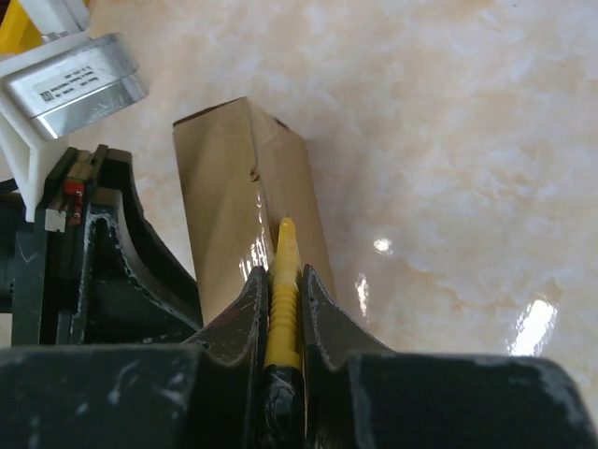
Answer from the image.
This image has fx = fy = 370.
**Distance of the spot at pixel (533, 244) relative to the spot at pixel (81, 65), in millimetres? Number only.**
257

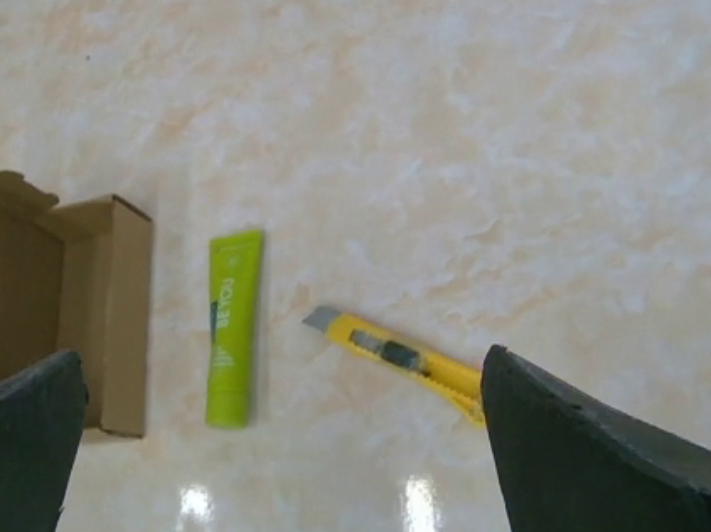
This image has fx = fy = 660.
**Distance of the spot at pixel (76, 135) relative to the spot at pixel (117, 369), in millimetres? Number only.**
254

